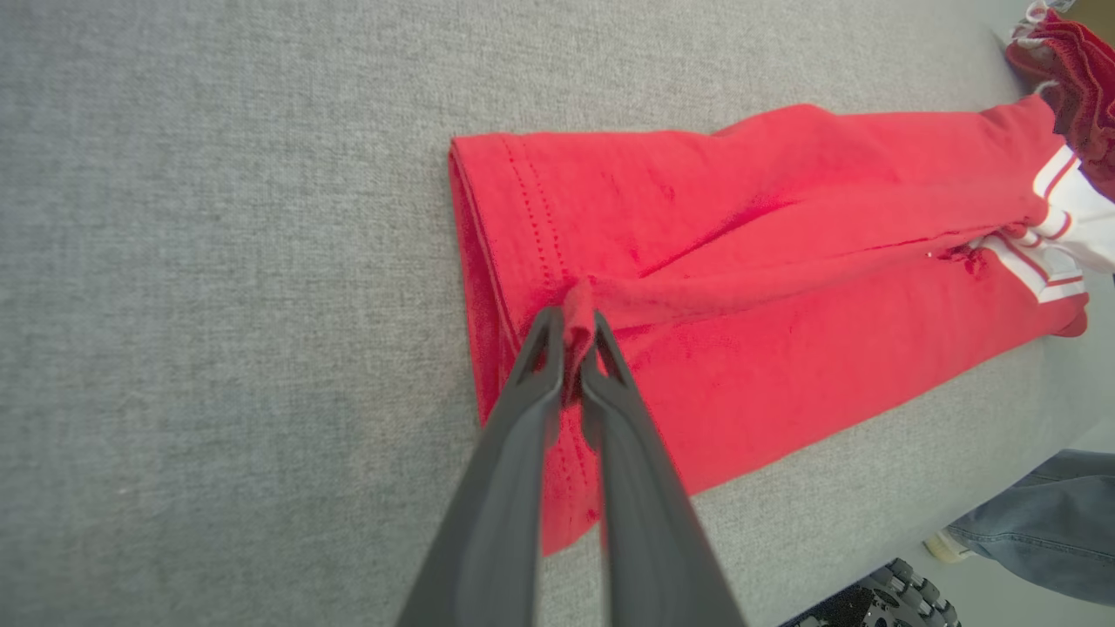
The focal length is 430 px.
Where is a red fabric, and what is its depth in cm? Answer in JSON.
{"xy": [756, 242], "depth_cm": 16.2}
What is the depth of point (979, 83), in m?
0.31
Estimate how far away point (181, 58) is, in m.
0.10
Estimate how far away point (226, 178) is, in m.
0.10
